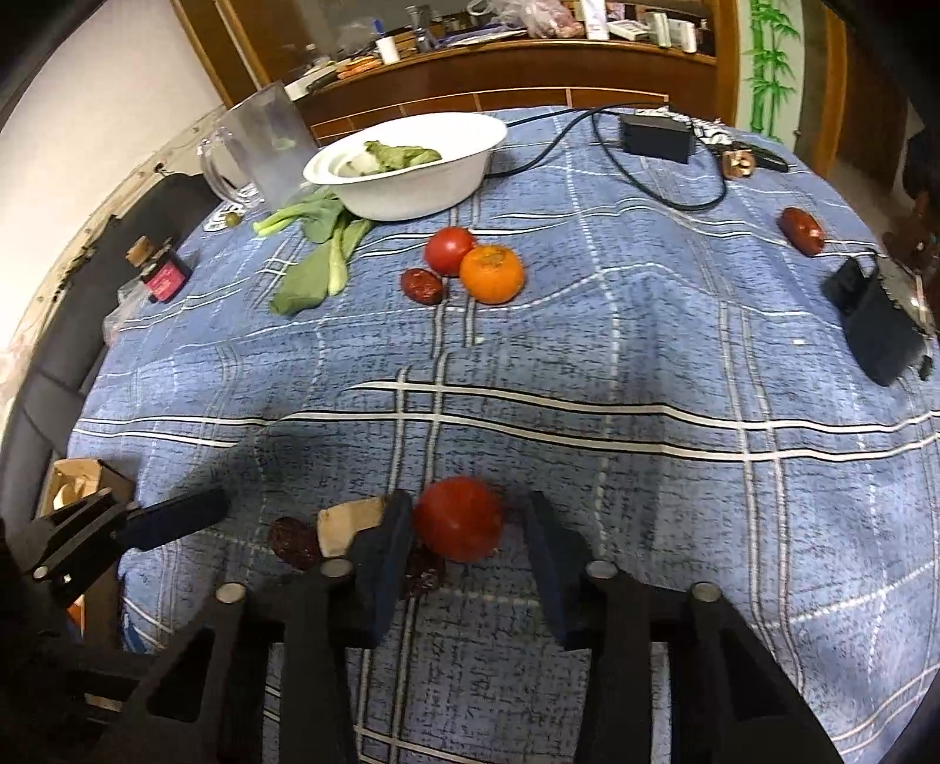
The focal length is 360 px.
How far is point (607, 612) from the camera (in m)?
0.062
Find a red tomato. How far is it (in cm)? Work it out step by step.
Pixel: (458, 515)
Endpoints: (420, 497), (499, 537)
Size in the image = √((499 - 420)² + (537 - 497)²) = 89 px
True size ≈ 3.0 cm
Distance from the camera = focal length · true size / size in the image = 360 · 3.0 / 89 = 12.1 cm
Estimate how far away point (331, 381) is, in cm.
18.3
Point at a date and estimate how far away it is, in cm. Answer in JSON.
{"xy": [422, 285], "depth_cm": 18.6}
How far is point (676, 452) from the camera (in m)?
0.120
